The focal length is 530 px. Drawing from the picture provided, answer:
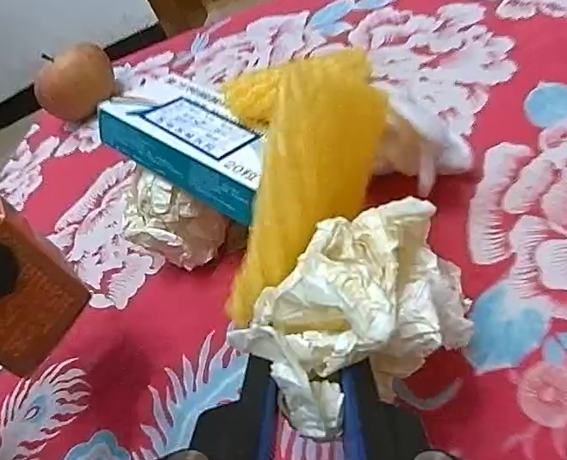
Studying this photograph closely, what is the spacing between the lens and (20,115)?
2.173 meters

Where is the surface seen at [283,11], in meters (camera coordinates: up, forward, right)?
(0.186, 0.424, -0.001)

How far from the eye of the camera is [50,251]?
0.567 ft

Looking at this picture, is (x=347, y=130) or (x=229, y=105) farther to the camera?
(x=229, y=105)

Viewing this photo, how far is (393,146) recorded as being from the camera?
8.44 inches

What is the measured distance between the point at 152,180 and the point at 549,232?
165mm

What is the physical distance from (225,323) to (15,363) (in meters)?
0.090

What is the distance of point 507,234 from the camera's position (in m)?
0.196

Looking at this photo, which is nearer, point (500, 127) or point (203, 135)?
point (203, 135)

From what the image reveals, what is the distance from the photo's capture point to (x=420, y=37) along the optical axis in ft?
1.041

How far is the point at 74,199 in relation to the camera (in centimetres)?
34.9

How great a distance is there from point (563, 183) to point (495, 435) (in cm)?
11.2

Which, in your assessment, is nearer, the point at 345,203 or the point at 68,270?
the point at 345,203

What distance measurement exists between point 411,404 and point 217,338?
0.088m

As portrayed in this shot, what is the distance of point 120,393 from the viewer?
0.219m

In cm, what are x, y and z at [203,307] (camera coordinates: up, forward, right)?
(-3.4, 23.4, -3.6)

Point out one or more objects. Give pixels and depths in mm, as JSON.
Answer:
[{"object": "crumpled cream plastic wrapper", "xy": [358, 295], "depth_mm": 110}]

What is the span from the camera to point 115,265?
27.9cm
